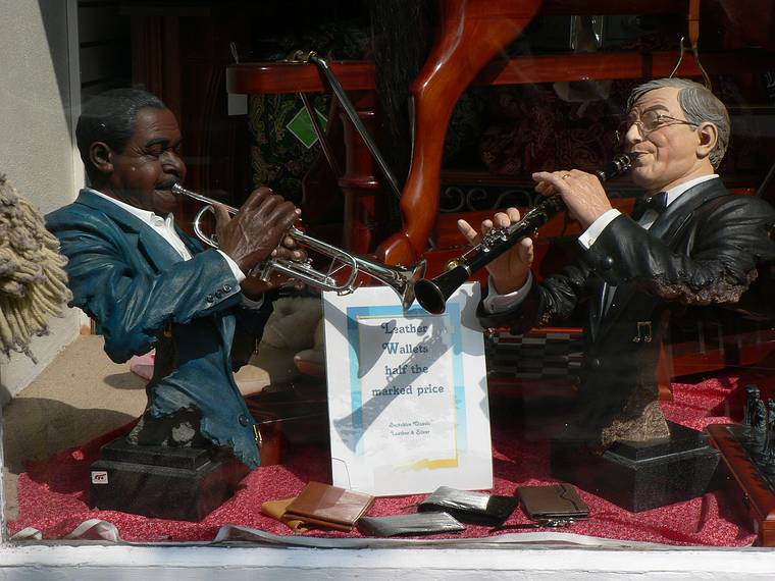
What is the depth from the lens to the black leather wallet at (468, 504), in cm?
246.7
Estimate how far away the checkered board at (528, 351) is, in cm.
275.2
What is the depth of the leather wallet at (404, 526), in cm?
241.2
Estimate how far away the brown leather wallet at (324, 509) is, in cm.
245.3
